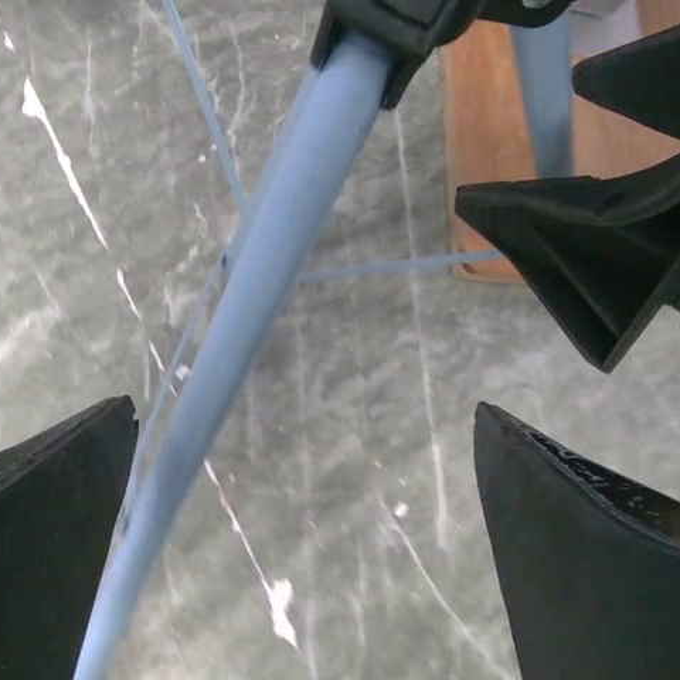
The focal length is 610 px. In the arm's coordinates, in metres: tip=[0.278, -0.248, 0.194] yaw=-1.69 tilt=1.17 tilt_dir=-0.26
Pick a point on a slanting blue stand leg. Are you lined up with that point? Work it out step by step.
Slanting blue stand leg: pixel (332, 123)
Going straight down, the gripper lands at: (208, 461)
Error right in the picture ≈ -0.011 m, after correcting for the viewing angle (in raw pixels, the point is right of the landing spot)
Error up in the picture ≈ 0.044 m
Picture right, in the arm's axes = (cos(yaw), sin(yaw)) = (cos(-1.69), sin(-1.69)) = (-0.119, -0.993)
Picture up, in the arm's axes = (-sin(yaw), cos(yaw)) = (0.993, -0.119)
Move = error right * picture right + error up * picture up = -0.011 * (-0.119, -0.993) + 0.044 * (0.993, -0.119) = (0.045, 0.006) m
Target = tip + move = (0.278, -0.248) + (0.045, 0.006) = (0.323, -0.242) m
Length of the move = sqrt(0.045^2 + 0.006^2) = 0.045 m
Lined up (within 0.02 m)? 0.045 >= 0.02, so no
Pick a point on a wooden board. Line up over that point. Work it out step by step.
Wooden board: pixel (619, 148)
Going straight down, the gripper lands at: (208, 461)
Error right in the picture ≈ 0.268 m
Error up in the picture ≈ 0.221 m
Picture right, in the arm's axes = (cos(yaw), sin(yaw)) = (cos(-1.69), sin(-1.69)) = (-0.119, -0.993)
Picture up, in the arm's axes = (-sin(yaw), cos(yaw)) = (0.993, -0.119)
Move = error right * picture right + error up * picture up = 0.268 * (-0.119, -0.993) + 0.221 * (0.993, -0.119) = (0.188, -0.292) m
Target = tip + move = (0.278, -0.248) + (0.188, -0.292) = (0.466, -0.540) m
Length of the move = sqrt(0.188^2 + (-0.292)^2) = 0.347 m
Already lined up (within 0.02 m)? 0.347 >= 0.02, so no
